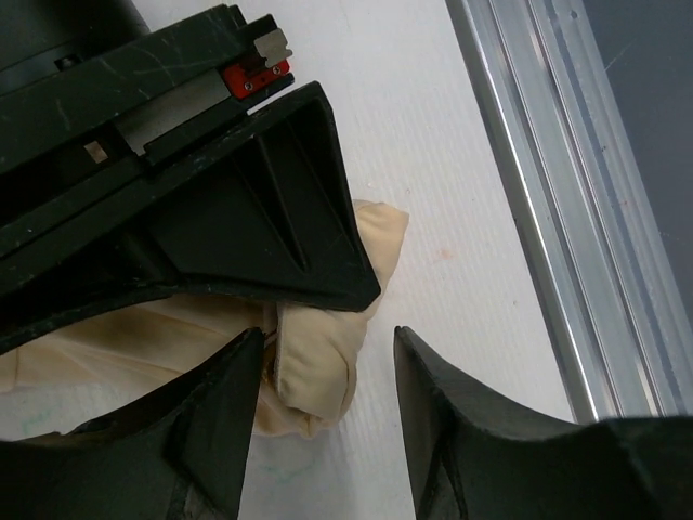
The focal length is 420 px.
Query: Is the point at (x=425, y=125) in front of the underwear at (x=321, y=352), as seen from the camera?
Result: no
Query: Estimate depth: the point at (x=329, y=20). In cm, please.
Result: 20.8 cm
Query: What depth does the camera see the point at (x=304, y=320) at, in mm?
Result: 139 mm
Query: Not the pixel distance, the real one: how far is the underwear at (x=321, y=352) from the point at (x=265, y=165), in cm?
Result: 6.3 cm
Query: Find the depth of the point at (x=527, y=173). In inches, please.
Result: 9.1 in
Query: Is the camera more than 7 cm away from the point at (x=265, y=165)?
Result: yes
